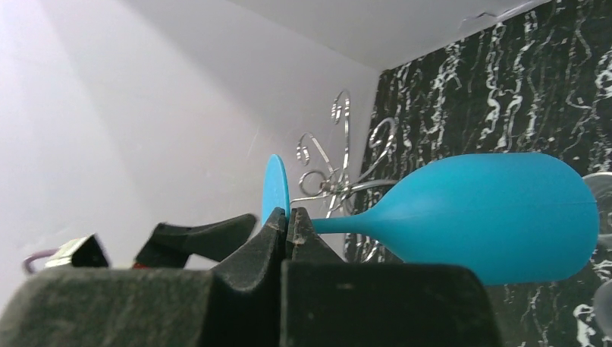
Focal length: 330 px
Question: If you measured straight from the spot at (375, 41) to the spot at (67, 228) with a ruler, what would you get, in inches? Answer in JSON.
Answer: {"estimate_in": 32.9}

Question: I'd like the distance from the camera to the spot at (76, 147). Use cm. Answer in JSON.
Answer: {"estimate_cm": 68.6}

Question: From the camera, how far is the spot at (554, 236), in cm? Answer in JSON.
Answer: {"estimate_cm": 15.8}

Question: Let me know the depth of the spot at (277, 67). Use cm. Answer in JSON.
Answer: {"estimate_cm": 86.3}

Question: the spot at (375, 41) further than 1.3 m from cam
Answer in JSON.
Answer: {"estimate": false}

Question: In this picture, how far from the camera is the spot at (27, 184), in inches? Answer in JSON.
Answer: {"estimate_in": 25.8}

